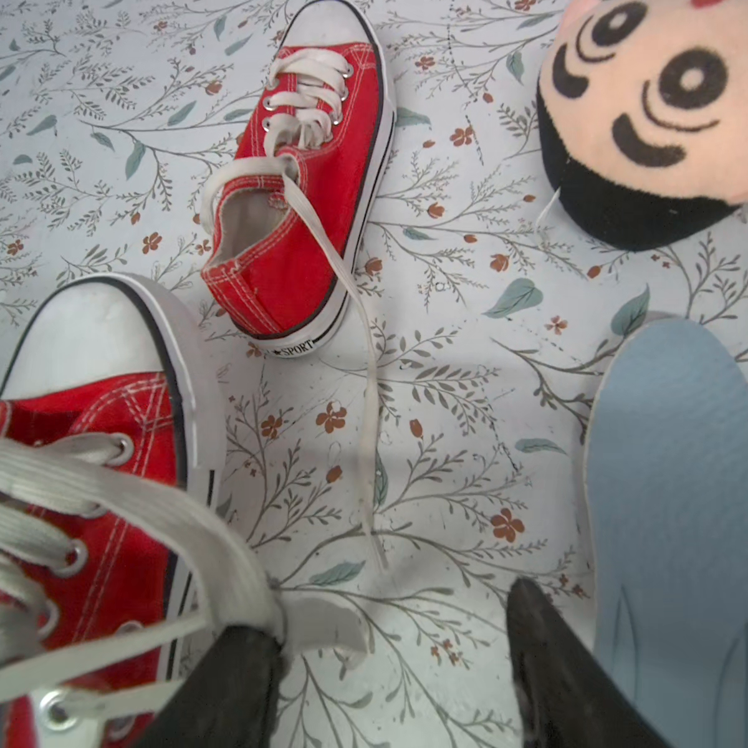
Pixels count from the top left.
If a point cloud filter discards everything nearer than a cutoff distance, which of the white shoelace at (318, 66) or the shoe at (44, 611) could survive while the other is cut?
The white shoelace
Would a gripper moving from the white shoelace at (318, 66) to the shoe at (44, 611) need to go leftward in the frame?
Yes
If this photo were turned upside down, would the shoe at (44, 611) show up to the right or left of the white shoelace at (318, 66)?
Right
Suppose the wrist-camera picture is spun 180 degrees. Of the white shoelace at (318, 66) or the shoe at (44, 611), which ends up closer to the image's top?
The shoe
